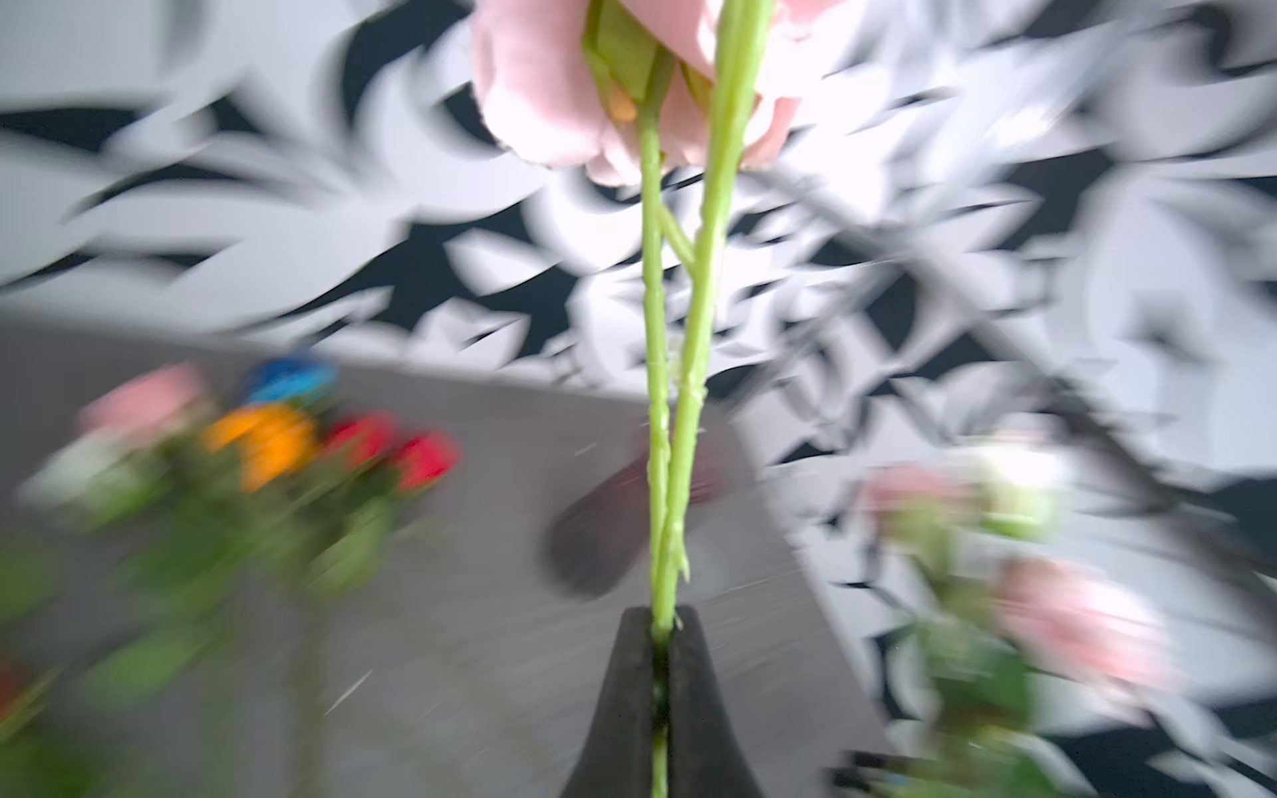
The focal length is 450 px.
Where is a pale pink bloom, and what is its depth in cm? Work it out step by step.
Location: (143, 411)
Opposite edges: (129, 382), (159, 440)
Span in the image = √((159 − 129)² + (440 − 382)²) = 65 px
True span ≈ 4.6 cm
Distance = focal length × true span ÷ span in the image = 450 × 4.6 ÷ 65 = 31.8 cm
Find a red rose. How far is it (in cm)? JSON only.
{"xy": [361, 436], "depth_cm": 45.3}
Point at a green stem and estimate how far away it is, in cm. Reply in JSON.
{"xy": [658, 497], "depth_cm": 9.3}
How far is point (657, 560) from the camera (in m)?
0.086
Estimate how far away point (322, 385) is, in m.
0.478
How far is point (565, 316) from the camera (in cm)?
64.7
